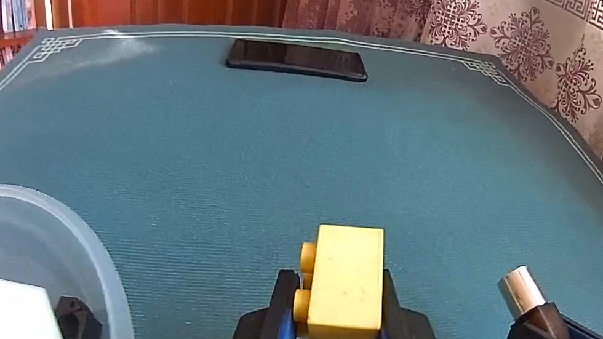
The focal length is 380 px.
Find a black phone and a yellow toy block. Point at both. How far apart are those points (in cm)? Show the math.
Black phone: pixel (248, 54), depth ≈ 41.6 cm
Yellow toy block: pixel (340, 296), depth ≈ 9.6 cm
Difference across the image ≈ 20.8 cm
Depth difference = 41.6 - 9.6 = 32.0 cm
Total distance = sqrt(difference across the image^2 + depth difference^2) = sqrt(20.8^2 + 32.0^2) = 38.2 cm
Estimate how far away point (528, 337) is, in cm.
14.0
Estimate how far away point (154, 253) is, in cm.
20.5
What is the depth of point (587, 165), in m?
0.392
